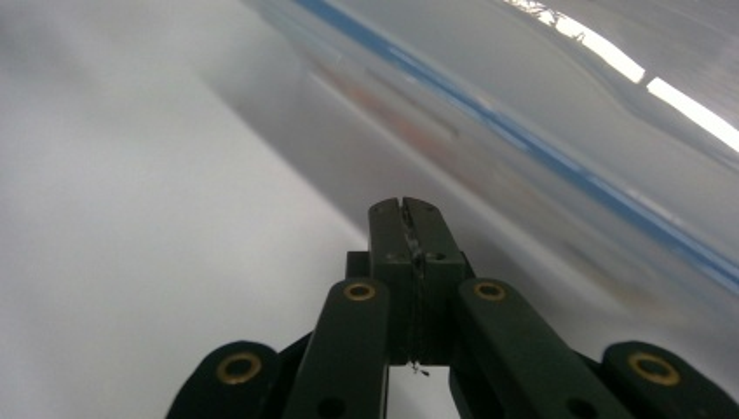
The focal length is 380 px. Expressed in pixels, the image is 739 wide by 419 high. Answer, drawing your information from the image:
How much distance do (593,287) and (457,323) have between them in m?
0.068

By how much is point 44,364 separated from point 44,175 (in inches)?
2.91

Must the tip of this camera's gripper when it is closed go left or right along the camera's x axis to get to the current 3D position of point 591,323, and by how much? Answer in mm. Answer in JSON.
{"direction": "right", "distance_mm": 55}

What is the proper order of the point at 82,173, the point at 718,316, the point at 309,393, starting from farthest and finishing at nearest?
the point at 82,173 → the point at 718,316 → the point at 309,393

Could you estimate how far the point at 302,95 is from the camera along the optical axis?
170 millimetres

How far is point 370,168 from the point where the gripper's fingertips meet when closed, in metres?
0.048

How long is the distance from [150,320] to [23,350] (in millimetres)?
39

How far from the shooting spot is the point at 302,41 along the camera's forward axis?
0.186m

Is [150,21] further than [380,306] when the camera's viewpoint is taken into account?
Yes

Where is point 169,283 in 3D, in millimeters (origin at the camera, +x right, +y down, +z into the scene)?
(-69, 26, 130)

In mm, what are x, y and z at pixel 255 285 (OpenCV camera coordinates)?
(-39, 26, 130)

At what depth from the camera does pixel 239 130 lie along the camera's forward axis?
0.527ft

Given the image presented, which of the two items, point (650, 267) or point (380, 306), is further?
point (650, 267)

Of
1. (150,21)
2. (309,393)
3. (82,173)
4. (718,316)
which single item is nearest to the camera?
(309,393)

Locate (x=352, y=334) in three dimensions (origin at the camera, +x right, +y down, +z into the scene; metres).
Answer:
(-0.003, 0.020, 0.061)

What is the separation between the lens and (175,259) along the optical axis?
0.134 meters

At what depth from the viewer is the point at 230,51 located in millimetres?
182

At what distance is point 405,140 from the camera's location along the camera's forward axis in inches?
6.34

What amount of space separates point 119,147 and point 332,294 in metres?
0.134

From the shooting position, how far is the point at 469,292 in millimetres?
72

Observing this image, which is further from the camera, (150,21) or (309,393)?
(150,21)

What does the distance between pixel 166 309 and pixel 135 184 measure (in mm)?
54

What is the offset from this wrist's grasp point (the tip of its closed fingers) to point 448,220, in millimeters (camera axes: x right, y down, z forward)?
(20, -2, 26)

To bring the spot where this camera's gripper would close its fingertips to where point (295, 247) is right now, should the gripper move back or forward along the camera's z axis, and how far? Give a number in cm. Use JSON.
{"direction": "forward", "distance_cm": 2.5}

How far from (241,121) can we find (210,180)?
0.101 ft

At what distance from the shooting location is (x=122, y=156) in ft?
0.504

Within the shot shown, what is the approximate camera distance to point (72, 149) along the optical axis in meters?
0.155
